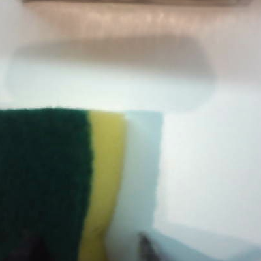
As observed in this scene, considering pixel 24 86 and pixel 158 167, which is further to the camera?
pixel 24 86

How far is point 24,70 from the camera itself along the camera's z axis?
0.132 m

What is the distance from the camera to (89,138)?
0.087 m

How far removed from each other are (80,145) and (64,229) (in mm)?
26

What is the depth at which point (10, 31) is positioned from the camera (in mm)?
137

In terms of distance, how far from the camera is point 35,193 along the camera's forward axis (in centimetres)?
9.2

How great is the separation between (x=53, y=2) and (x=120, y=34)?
37mm

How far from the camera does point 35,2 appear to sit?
0.130 meters

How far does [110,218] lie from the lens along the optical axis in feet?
0.353

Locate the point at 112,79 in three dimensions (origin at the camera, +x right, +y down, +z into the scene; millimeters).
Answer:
(-7, -19, 113)

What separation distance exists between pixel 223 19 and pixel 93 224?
0.078 metres

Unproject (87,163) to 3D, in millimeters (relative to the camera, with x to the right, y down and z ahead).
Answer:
(-13, 10, 88)

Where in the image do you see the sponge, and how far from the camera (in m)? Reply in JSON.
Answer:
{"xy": [15, 188], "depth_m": 0.095}

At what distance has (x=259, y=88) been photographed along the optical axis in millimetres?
91

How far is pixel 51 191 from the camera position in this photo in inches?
3.53

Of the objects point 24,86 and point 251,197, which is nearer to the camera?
point 251,197
